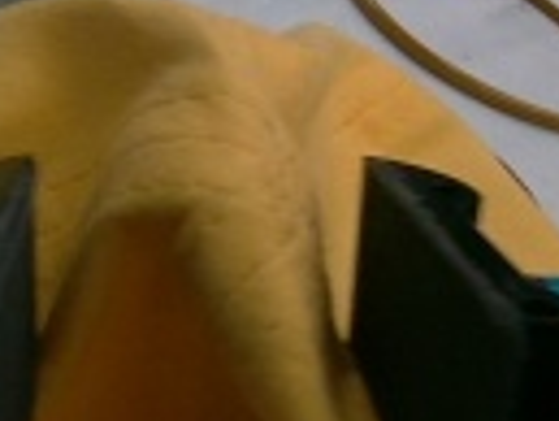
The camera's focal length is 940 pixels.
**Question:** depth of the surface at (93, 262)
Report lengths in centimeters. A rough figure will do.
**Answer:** Roughly 10 centimetres

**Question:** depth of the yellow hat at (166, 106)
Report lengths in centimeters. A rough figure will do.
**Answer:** Roughly 12 centimetres

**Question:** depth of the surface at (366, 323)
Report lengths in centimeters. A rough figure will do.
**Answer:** Roughly 10 centimetres

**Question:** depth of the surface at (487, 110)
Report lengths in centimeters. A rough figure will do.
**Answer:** Roughly 33 centimetres

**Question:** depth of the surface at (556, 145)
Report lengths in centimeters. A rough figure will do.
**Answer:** Roughly 33 centimetres

